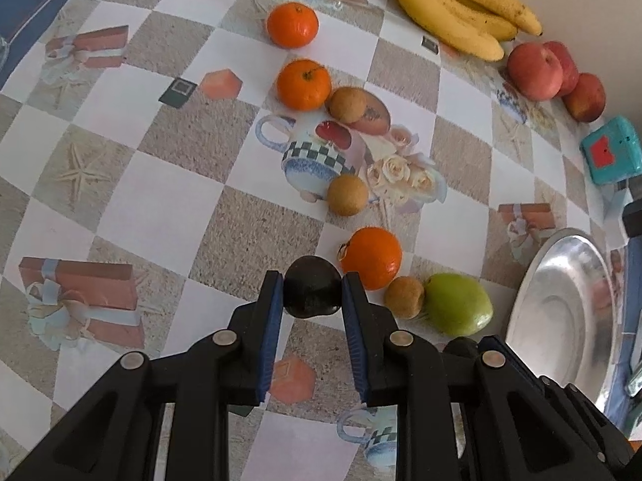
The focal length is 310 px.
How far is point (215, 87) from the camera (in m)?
0.20
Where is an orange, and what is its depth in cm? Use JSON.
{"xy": [372, 257], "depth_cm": 16.0}
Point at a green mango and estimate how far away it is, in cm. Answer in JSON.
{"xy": [457, 303], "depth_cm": 16.3}
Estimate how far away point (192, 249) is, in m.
0.17
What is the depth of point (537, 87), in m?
0.27
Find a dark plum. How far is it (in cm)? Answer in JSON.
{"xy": [311, 287], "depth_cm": 11.8}
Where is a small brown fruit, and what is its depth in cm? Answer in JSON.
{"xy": [405, 296], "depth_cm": 16.9}
